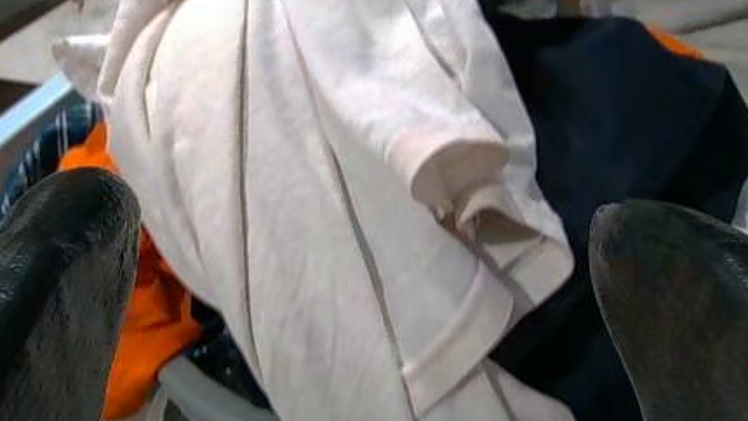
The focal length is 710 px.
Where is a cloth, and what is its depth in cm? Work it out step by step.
Pixel: (298, 75)
Opposite edges: (228, 323), (534, 158)
Size in pixels = √((534 - 228)² + (323 - 158)²) = 348 px
Actual size ≈ 11.0 cm
Distance from the camera = focal length × actual size / size in pixels = 710 × 11.0 / 348 = 22.4 cm
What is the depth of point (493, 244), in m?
0.21
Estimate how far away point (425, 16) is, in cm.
25.2
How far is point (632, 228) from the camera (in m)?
0.09
